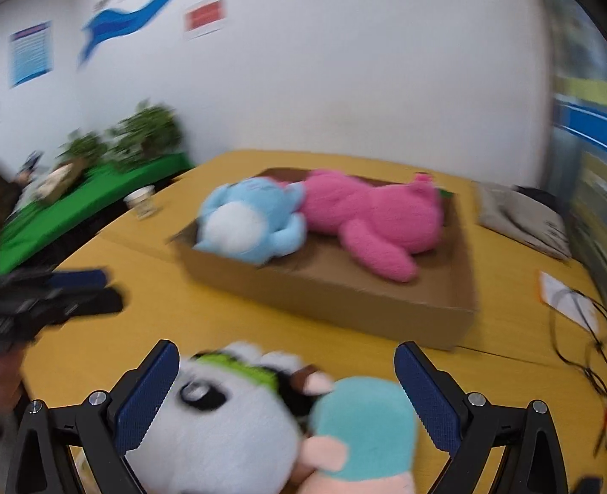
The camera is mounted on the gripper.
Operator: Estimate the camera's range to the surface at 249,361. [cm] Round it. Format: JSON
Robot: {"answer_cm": 24}
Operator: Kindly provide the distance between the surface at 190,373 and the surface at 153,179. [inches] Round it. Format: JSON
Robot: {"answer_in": 50}
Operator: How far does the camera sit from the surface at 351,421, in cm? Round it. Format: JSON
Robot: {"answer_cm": 16}
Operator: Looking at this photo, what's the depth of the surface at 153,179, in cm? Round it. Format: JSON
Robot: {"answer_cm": 116}
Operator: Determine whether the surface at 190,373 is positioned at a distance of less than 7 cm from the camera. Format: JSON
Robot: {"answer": false}
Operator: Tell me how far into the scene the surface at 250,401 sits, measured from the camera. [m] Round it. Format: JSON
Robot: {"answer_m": 0.15}
